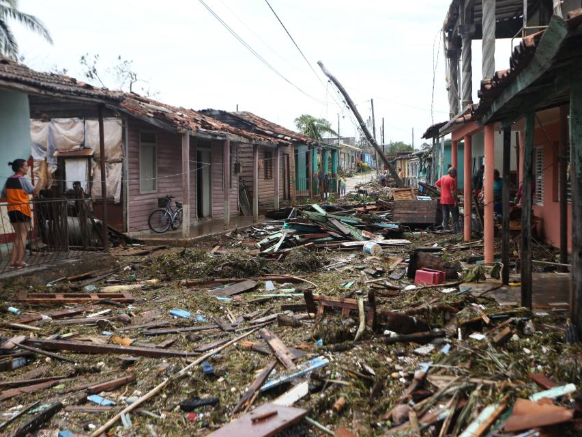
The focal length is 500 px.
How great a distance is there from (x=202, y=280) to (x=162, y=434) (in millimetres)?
5255

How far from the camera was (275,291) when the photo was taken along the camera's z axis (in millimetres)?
8351

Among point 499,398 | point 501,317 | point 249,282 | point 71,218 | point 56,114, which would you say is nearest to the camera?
point 499,398

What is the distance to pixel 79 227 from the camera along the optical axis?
10.8 meters

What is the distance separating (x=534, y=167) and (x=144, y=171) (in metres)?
10.4

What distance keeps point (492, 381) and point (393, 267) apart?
600 cm

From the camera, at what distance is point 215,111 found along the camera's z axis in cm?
2256

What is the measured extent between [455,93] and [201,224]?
9.10 meters

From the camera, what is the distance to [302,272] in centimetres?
979

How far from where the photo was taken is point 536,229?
36.6ft

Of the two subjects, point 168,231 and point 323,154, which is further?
point 323,154

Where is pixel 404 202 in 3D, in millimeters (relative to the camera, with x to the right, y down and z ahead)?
(3680, -521, 16180)

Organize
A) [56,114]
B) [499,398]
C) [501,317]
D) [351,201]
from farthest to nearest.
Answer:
[351,201] > [56,114] > [501,317] > [499,398]

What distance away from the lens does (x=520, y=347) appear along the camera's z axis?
4607mm

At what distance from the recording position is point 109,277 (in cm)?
934

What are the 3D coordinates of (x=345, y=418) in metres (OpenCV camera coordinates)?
(0.42, 1.54, 3.83)

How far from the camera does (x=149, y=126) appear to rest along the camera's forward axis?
1435 centimetres

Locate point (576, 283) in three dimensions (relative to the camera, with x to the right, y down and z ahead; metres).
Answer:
(2.49, 0.57, 4.30)

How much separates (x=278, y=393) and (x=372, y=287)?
405 centimetres

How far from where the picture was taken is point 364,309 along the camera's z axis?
587 centimetres

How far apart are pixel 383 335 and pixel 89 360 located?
3.09 metres

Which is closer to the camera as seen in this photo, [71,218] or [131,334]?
[131,334]

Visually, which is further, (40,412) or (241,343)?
(241,343)
